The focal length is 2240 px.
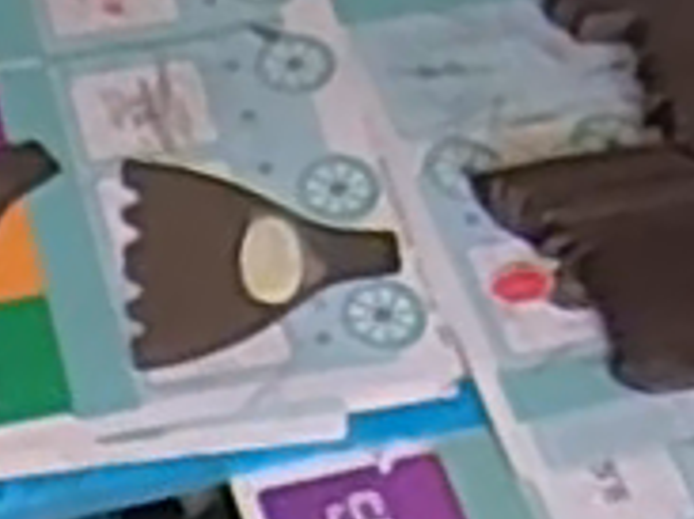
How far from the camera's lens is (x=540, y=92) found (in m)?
1.118

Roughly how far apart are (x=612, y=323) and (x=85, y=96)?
28.0 cm

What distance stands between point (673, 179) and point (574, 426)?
139mm

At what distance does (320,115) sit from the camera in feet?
3.606

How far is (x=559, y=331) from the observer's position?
1.035 metres

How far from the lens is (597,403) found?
1.012 m

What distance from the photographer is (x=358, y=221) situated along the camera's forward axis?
41.68 inches

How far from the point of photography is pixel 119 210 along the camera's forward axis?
1055 mm

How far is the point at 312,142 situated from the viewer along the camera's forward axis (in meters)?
1.090

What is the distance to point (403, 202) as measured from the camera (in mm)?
1069

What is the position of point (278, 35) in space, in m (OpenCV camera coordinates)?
(-0.034, -0.111, 1.125)

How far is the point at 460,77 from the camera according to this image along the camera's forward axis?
3.683 ft

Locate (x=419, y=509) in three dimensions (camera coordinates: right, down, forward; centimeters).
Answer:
(3.1, 10.9, 97.2)

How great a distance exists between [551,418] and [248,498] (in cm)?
14.3

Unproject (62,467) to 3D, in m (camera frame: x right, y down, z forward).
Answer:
(-0.124, 0.091, 0.973)
